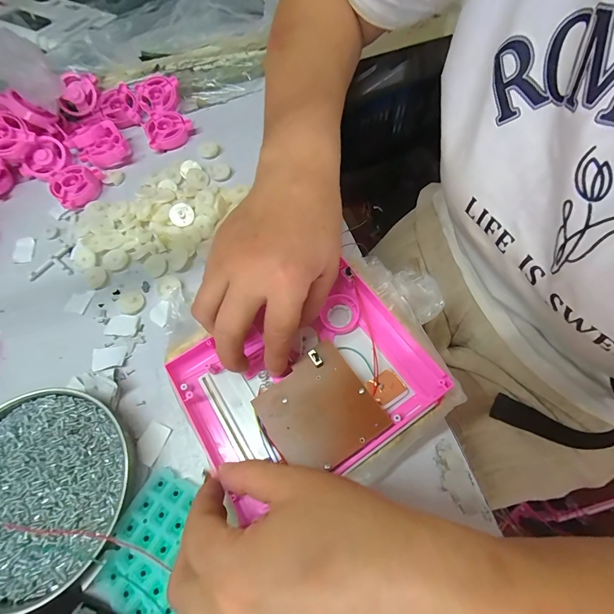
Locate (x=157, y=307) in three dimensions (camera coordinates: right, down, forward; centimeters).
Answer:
(-14.0, 0.0, 31.9)

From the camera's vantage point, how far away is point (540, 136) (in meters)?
0.200

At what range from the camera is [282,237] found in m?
0.203

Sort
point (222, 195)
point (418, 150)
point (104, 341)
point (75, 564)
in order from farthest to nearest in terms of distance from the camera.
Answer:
1. point (418, 150)
2. point (222, 195)
3. point (104, 341)
4. point (75, 564)

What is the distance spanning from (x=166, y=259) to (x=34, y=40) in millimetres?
375

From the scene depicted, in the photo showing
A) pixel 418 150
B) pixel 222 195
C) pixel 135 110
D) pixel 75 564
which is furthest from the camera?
pixel 418 150

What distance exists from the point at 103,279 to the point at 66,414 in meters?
0.130

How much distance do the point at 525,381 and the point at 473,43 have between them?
28.1cm

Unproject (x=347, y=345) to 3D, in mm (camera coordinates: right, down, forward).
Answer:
(31, 30, 263)

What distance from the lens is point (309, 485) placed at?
0.168 meters

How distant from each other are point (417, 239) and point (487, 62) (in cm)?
21.2

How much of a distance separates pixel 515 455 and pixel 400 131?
920mm

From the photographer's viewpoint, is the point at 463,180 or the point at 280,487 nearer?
the point at 280,487

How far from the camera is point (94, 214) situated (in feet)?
1.187

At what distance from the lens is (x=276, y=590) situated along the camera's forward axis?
0.138 meters

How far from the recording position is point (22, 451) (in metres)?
0.257

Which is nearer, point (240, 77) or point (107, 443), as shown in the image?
point (107, 443)

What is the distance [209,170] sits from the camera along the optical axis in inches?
14.71

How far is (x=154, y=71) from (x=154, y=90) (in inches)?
2.17

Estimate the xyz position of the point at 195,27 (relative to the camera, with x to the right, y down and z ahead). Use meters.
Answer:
(-0.143, -0.360, 0.440)

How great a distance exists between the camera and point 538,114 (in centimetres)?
19.8

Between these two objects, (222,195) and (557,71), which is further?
(222,195)

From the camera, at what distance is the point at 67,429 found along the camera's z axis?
26.3 cm
